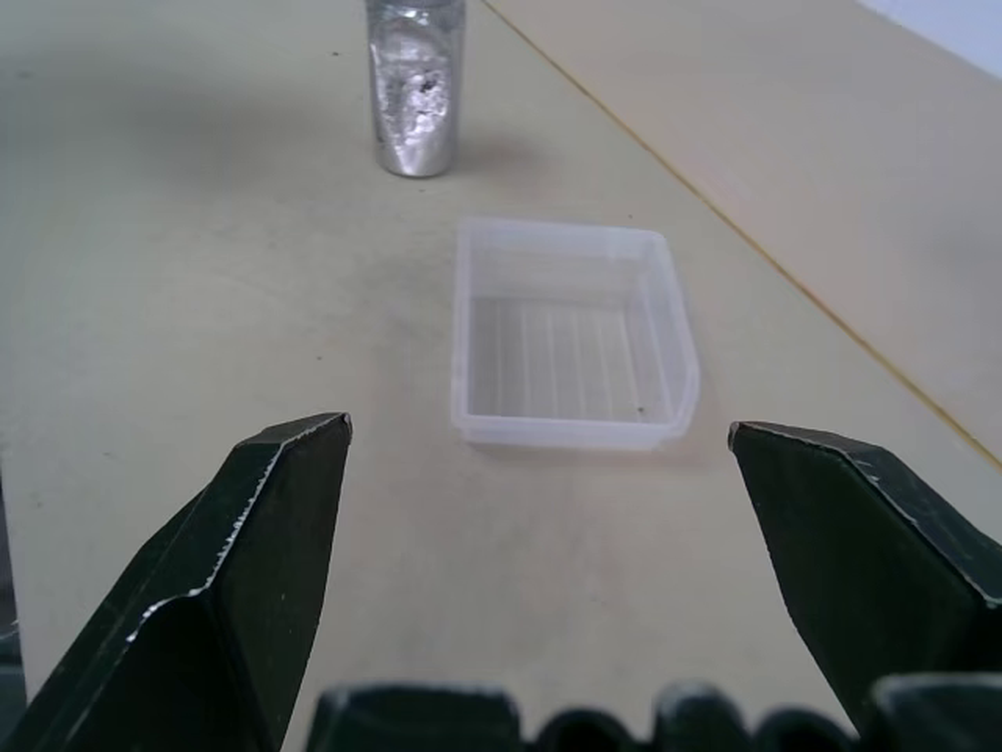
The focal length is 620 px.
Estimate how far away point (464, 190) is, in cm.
36.8
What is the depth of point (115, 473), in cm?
23.7
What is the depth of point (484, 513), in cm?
24.1
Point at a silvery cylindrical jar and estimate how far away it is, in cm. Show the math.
Location: (415, 35)
Edges: (371, 88), (459, 88)
Apparent size = 459 − 371 = 88 px
Physical size ≈ 4.8 cm
Distance = focal length × physical size / apparent size = 620 × 4.8 / 88 = 33.8 cm
